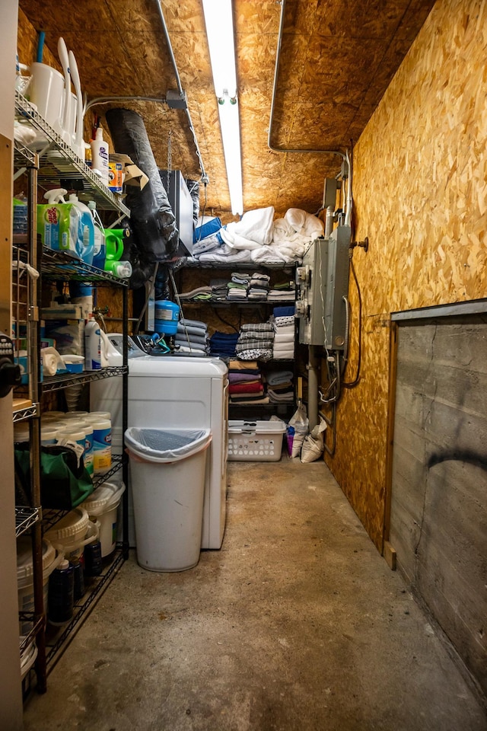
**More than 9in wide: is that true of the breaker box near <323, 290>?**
Yes

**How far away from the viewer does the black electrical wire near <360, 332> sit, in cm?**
About 248.2cm

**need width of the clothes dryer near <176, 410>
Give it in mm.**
About 591mm

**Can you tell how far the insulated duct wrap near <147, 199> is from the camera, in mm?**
About 2285mm

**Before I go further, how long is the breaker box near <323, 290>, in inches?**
About 30.7in

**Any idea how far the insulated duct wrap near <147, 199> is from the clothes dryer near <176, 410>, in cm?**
About 110.2cm

